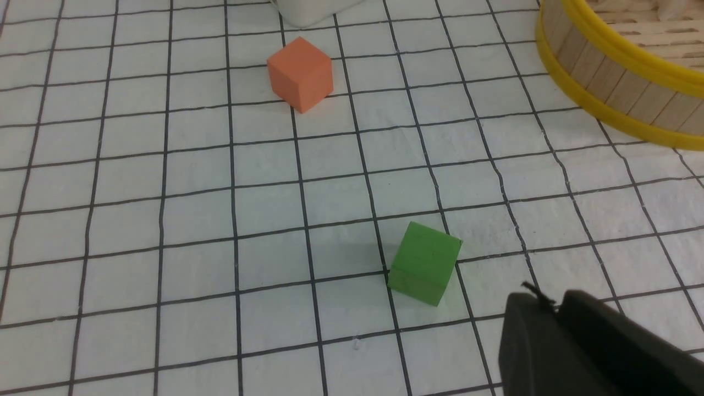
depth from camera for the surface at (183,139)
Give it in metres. Close to 0.376 m.
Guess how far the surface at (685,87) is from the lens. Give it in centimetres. Estimated at 34.2 cm.
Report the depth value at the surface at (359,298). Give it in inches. The surface at (359,298) sits about 12.4 in away.
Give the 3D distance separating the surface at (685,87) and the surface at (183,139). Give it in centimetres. Approximately 35.9 cm.
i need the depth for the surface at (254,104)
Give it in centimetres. 39.5 cm.
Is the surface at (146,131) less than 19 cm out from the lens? No
